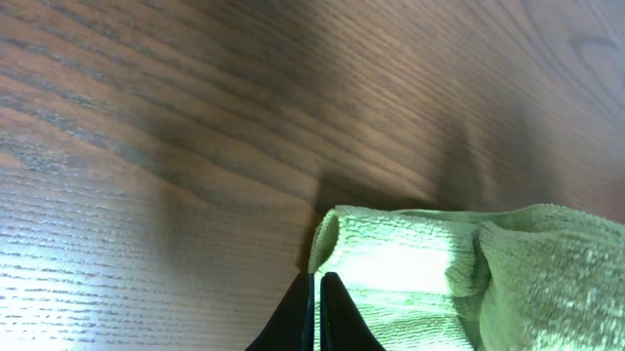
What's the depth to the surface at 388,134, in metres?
0.217 m.
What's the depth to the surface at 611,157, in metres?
0.390 m.
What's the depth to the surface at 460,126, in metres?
0.252 m.
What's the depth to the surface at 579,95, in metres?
0.346 m.
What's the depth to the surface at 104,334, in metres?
0.142 m.
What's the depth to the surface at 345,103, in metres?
0.199 m.
